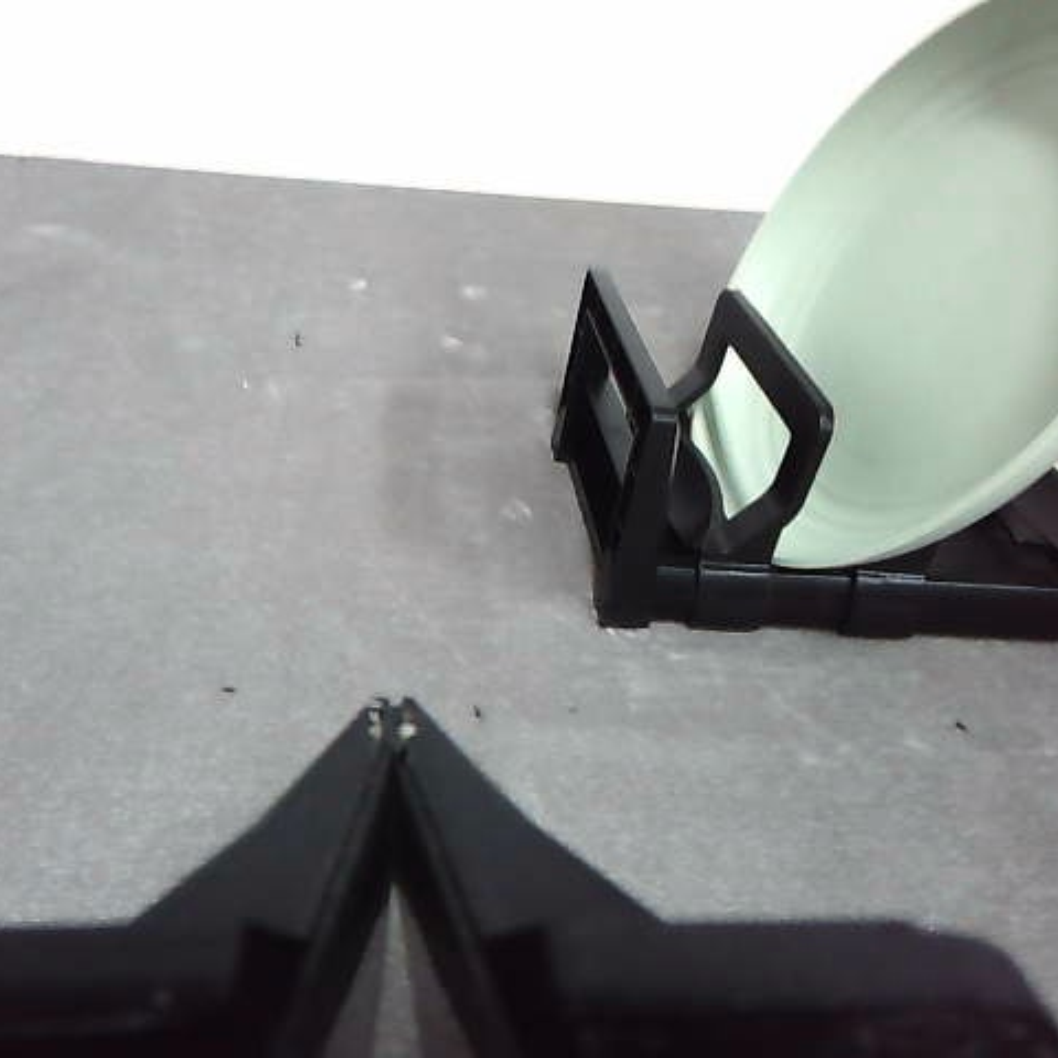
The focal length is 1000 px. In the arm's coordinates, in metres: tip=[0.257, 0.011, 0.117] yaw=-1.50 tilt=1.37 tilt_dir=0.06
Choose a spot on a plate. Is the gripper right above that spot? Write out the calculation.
Plate: at (911, 263)
Going straight down, the gripper lands: below the image
Gap right in the image ≈ 0.183 m
Gap up in the image ≈ 0.252 m
Image right, in the arm's axes = (cos(yaw), sin(yaw)) = (cos(-1.50), sin(-1.50)) = (0.071, -0.997)
Image up, in the arm's axes = (-sin(yaw), cos(yaw)) = (0.997, 0.071)
Move = gap right × image right + gap up × image up = 0.183 × (0.071, -0.997) + 0.252 × (0.997, 0.071) = (0.264, -0.165) m
New position = tip + move = (0.257, 0.011) + (0.264, -0.165) = (0.521, -0.154) m
Distance to move = √(0.264² + (-0.165)²) = 0.311 m
Lined up (within 0.02 m)? 0.311 ≥ 0.02, so no
